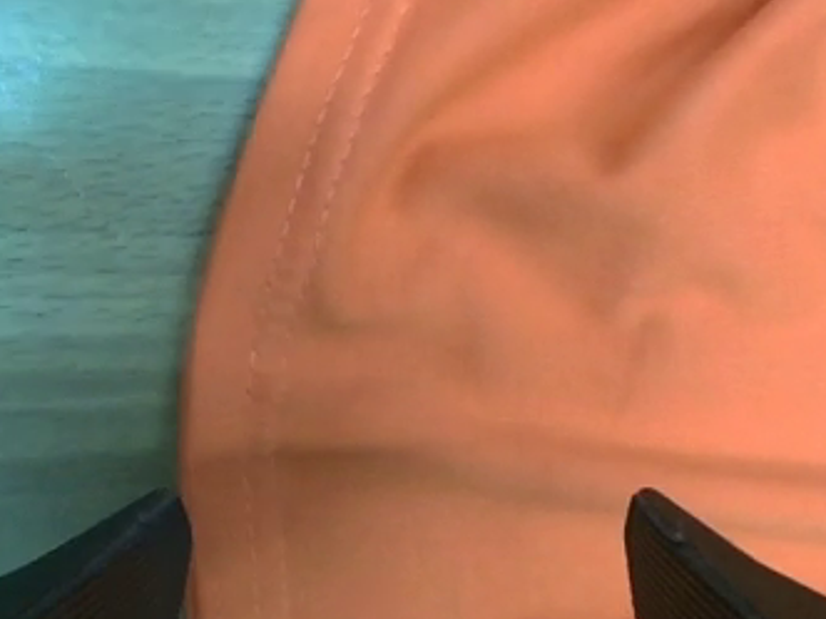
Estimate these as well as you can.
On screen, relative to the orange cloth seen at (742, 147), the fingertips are lower.
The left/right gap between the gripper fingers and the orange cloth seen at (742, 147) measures 6.8 cm right.
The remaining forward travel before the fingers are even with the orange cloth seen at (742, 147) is 8.3 cm.
